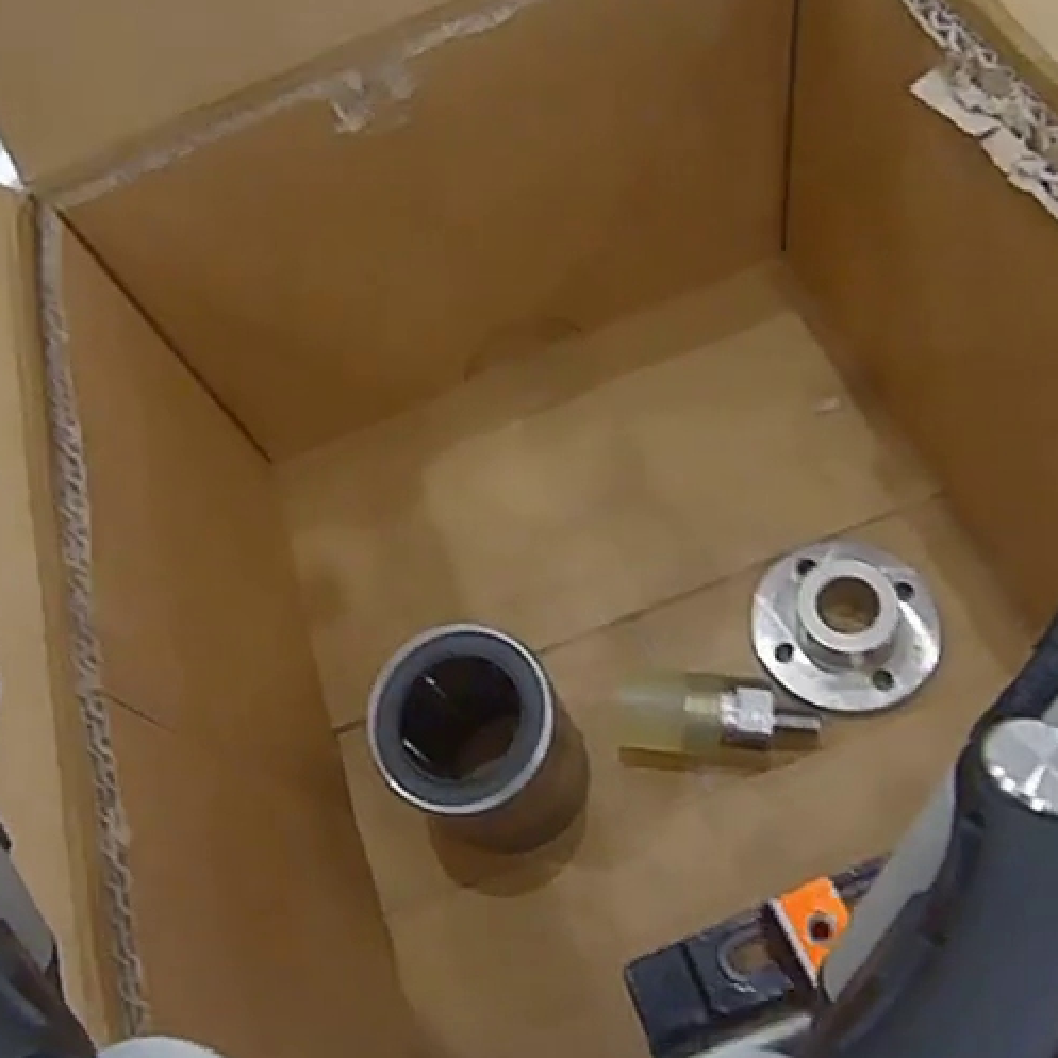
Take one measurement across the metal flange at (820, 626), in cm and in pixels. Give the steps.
Physical size ≈ 5.6 cm
Edge pixels: (752, 626), (937, 626)
Size in pixels = 937 - 752 = 185 px
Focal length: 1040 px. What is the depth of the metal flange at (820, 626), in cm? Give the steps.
Depth = focal length · physical size / size in pixels = 1040 · 5.6 / 185 = 31.5 cm
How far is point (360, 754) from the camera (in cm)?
35.0
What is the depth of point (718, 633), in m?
0.337
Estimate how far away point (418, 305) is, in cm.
37.1
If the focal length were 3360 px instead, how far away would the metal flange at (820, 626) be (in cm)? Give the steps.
Depth = focal length · physical size / size in pixels = 3360 · 5.6 / 185 = 101.7 cm
